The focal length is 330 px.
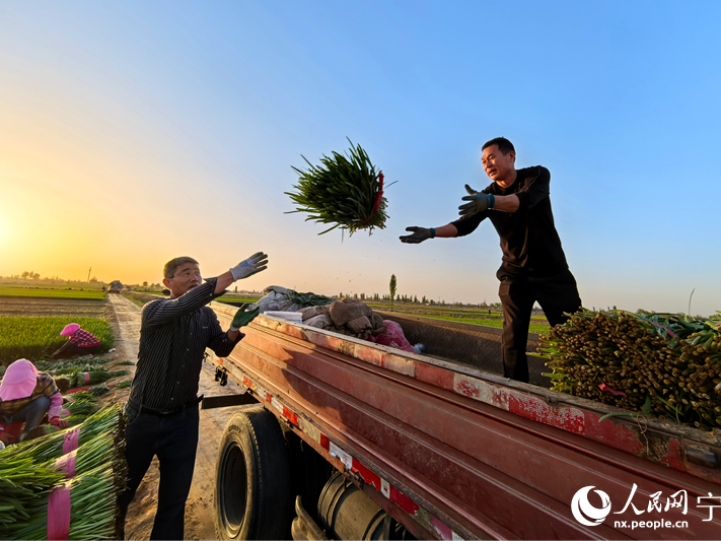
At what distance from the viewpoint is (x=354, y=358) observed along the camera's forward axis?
1.92 m

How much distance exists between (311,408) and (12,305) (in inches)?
1614

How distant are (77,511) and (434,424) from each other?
1.91m

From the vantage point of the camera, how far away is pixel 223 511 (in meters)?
2.73

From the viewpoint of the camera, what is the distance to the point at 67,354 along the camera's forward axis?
10315mm

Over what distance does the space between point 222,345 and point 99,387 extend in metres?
5.82

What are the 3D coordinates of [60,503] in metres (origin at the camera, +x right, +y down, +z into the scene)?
(-1.50, 1.17, 1.65)

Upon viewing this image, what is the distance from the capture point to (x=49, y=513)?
161 cm

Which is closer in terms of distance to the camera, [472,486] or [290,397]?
[472,486]

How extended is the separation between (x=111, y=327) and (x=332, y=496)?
66.9 ft

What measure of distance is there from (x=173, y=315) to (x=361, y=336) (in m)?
1.81

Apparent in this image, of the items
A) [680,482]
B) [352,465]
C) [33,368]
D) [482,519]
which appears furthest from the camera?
[33,368]

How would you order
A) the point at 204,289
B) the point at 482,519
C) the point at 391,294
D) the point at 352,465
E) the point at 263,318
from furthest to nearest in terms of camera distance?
the point at 391,294
the point at 263,318
the point at 204,289
the point at 352,465
the point at 482,519

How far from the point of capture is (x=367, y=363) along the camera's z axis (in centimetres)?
181

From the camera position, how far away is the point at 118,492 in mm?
1874

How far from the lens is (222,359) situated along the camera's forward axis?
13.5 feet

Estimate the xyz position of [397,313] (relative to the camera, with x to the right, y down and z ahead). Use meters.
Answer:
(0.59, 0.70, 5.26)

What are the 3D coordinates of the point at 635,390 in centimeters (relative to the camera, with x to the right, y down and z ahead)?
(87, 38, 103)

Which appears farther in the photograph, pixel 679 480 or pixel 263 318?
pixel 263 318

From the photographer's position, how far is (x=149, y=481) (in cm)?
364

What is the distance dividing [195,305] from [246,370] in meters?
1.29

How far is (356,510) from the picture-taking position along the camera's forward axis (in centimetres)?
188

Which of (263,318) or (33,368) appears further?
(33,368)
